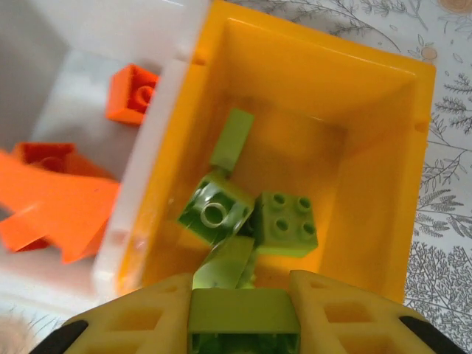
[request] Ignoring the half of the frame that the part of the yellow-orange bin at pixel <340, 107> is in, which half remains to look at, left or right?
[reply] left
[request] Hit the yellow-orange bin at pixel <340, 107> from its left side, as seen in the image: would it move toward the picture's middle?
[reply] no
